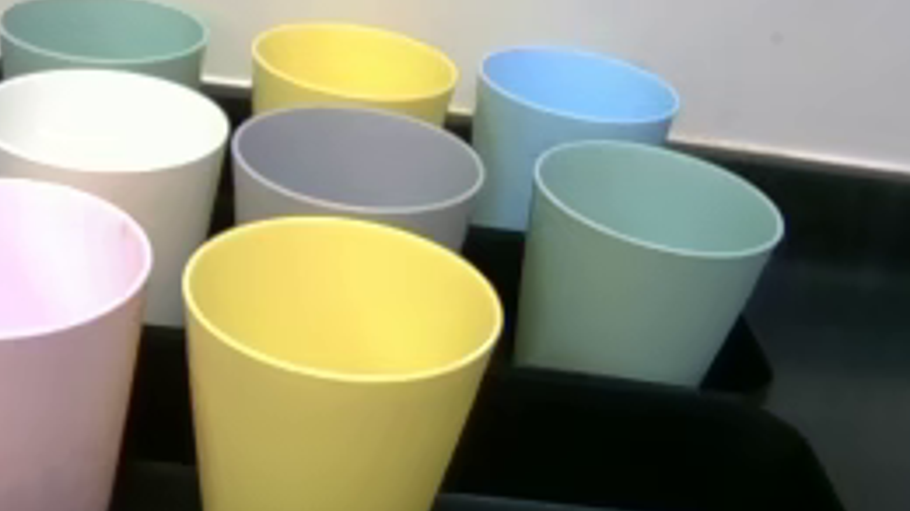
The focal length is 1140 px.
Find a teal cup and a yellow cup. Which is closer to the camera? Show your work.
Teal cup: at (635, 204), depth ~ 37.8 cm
Yellow cup: at (344, 316), depth ~ 30.3 cm
Depths: 30.3 < 37.8
Closer to the camera: yellow cup
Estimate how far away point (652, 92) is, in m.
0.44
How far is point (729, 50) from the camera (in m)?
0.47
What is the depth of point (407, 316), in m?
0.30
